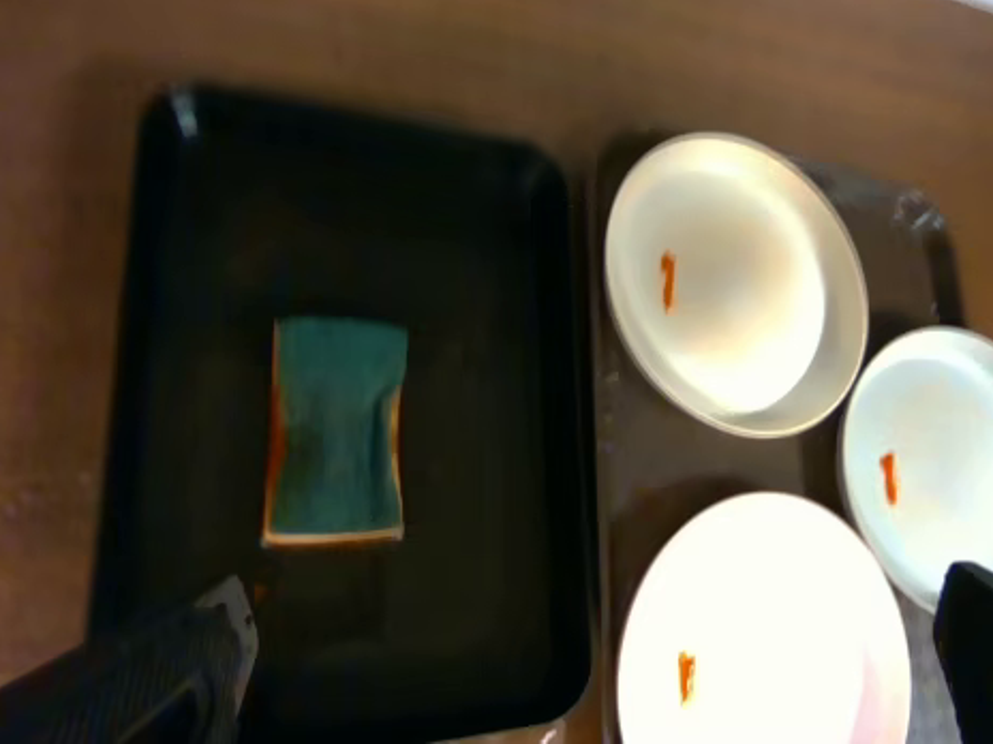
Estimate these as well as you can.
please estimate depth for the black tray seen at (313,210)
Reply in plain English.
The depth at the black tray seen at (313,210) is 0.338m.
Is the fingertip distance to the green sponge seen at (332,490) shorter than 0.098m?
No.
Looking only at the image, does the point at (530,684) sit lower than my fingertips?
Yes.
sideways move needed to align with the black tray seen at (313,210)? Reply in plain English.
Taken left-right from the claw, the black tray seen at (313,210) is located 0.140m to the left.
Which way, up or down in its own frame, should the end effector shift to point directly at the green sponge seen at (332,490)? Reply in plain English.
In the end effector's frame, the vertical direction toward the green sponge seen at (332,490) is down.
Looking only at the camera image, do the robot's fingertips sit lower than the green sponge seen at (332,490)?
Yes.
